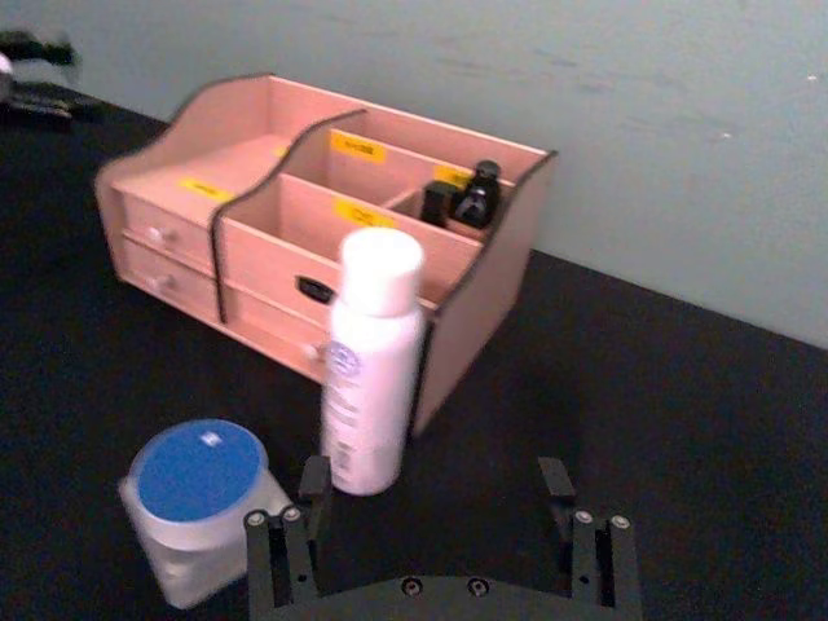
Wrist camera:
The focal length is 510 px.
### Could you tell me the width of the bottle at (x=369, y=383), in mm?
44 millimetres

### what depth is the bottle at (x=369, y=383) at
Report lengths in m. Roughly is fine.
0.23 metres

